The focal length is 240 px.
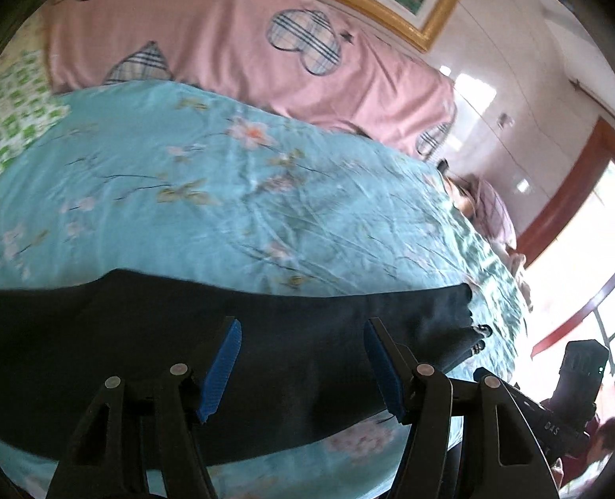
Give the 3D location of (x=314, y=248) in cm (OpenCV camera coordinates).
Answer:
(0.8, -0.1, 31.0)

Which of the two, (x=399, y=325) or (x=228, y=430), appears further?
(x=399, y=325)

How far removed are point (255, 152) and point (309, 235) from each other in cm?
20.8

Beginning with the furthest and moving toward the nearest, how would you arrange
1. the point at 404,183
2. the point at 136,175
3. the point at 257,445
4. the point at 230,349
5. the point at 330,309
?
the point at 404,183 → the point at 136,175 → the point at 330,309 → the point at 257,445 → the point at 230,349

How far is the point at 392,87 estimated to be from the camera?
0.576 meters

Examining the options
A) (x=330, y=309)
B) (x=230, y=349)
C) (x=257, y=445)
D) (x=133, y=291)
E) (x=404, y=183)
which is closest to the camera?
(x=230, y=349)

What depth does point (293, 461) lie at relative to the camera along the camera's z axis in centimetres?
14.4

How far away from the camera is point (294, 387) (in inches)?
7.07

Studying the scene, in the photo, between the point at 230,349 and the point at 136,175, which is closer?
the point at 230,349

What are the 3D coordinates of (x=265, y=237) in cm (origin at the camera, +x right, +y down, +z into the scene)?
(-5.2, -1.6, 29.9)

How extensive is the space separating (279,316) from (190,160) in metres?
0.279

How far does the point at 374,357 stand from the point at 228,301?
147 millimetres

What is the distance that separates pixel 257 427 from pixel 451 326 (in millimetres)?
267

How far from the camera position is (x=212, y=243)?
0.258 meters

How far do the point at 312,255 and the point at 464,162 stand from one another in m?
1.359

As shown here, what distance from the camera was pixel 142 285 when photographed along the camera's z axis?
17.3cm

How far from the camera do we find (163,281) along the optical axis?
0.185 m

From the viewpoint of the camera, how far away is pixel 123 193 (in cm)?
23.8

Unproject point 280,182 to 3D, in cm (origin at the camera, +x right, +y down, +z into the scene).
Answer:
(-4.4, -11.0, 38.5)

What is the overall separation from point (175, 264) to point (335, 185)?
304 mm

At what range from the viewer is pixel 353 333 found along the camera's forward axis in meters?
0.230

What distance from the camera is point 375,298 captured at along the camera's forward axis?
265 millimetres

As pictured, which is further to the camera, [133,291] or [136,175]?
[136,175]
